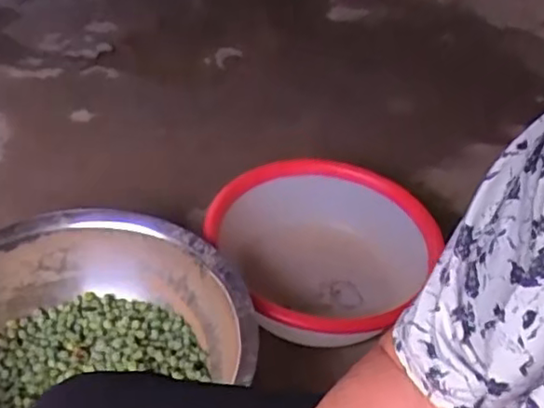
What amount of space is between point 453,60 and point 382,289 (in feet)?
2.647

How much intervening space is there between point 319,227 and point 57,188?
1.891 feet

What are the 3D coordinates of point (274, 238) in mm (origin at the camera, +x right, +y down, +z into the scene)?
(4, 58, 1055)

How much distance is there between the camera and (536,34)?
68.44 inches

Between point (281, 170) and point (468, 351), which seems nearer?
point (468, 351)

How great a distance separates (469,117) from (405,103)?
191mm

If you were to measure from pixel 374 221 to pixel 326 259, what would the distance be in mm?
111

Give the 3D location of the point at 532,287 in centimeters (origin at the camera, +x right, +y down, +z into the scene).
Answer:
(10.4, 3.3, 26.0)

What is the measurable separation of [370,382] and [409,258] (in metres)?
0.739

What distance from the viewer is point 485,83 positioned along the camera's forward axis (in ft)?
5.386

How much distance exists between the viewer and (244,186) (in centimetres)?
104.1

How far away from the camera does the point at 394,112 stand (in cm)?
149.6

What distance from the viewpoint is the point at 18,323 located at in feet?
3.069

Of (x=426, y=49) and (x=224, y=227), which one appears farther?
(x=426, y=49)

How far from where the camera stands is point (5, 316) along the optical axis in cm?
92.4

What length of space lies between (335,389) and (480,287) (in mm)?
103

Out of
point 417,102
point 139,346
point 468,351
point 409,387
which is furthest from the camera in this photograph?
point 417,102

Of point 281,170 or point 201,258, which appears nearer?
point 201,258

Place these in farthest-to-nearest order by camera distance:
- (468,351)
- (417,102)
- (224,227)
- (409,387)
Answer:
(417,102), (224,227), (409,387), (468,351)

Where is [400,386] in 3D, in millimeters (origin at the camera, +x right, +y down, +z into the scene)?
(69, 98, 348)

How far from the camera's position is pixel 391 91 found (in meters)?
1.503

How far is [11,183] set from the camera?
4.235 feet

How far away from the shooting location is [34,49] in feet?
4.910
